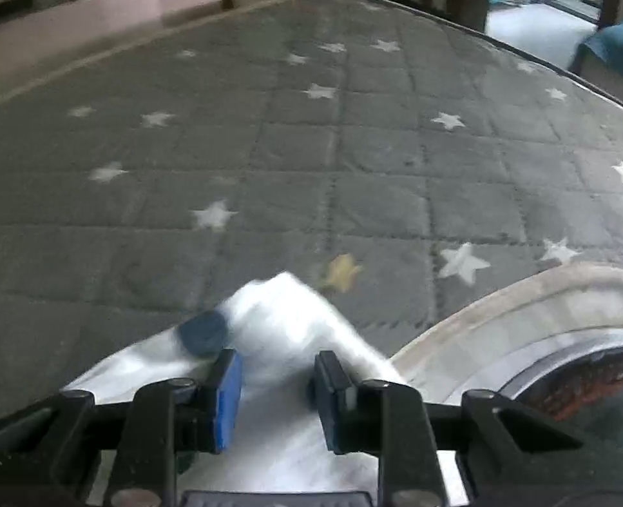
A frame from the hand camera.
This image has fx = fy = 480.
Prompt: Say whether point (141,62) sits closer to the lens than point (15,125) does. Format: JSON
Response: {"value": false}

Prompt: Can you estimate how far point (163,13) is from point (15,125)? I need it in inches. Format: JSON
Response: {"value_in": 130.8}

Prompt: What distance is point (26,192) from the camera at? I need it in inches. Format: JSON
Response: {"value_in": 10.8}

Prompt: Given 300 inches, is point (163,13) nearer the camera than that? Format: JSON
Response: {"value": true}

